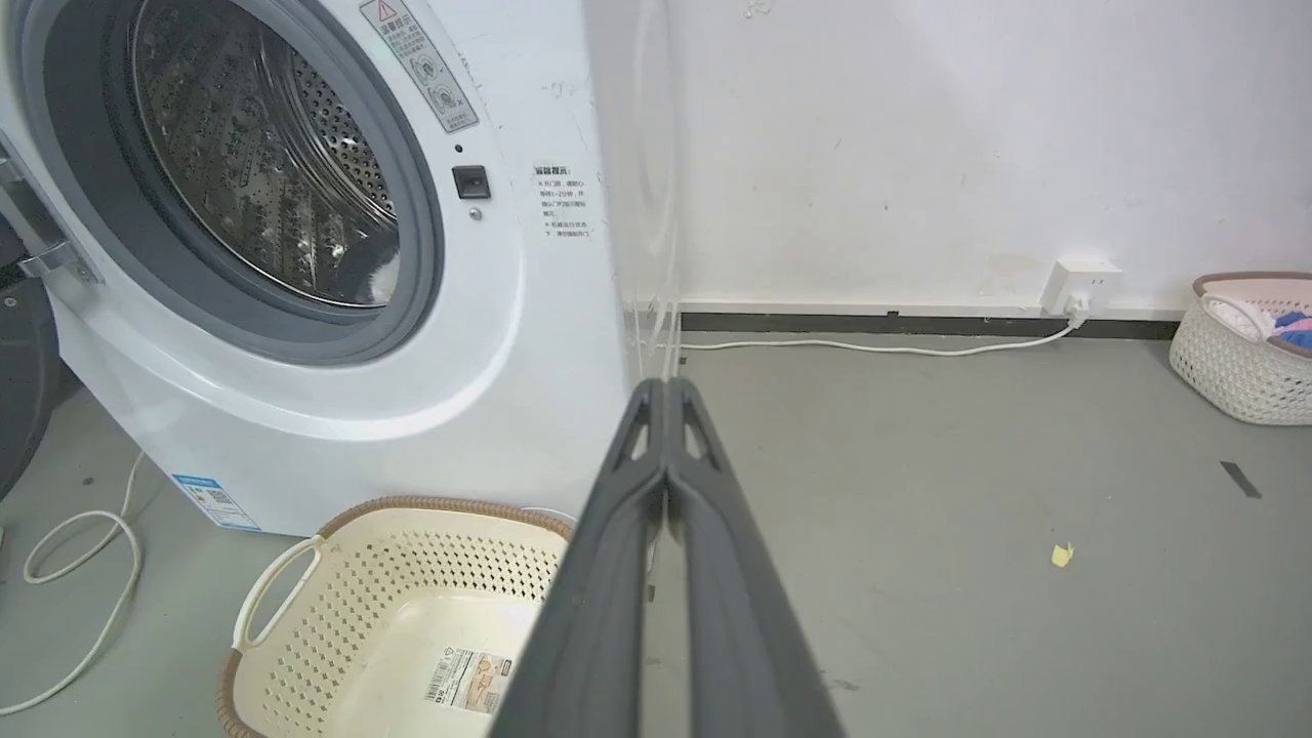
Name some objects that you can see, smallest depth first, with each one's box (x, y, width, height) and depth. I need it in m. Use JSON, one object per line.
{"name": "white washing machine", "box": [0, 0, 679, 535], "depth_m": 0.571}
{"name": "beige plastic laundry basket", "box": [216, 497, 356, 241], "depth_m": 0.583}
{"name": "white wall socket", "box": [1041, 259, 81, 58], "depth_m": 0.814}
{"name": "white power plug", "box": [1064, 291, 27, 39], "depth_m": 0.837}

